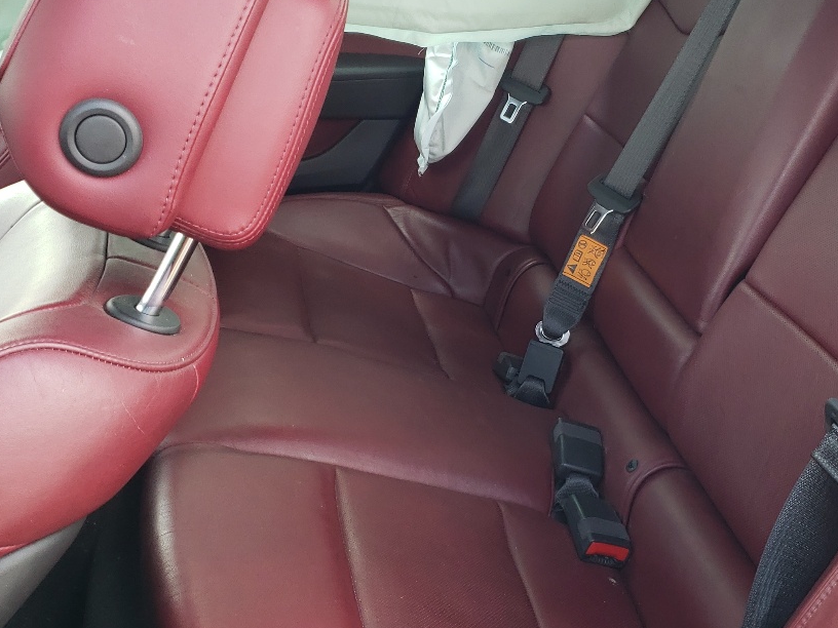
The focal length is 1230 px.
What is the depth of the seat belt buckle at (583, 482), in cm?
116.5
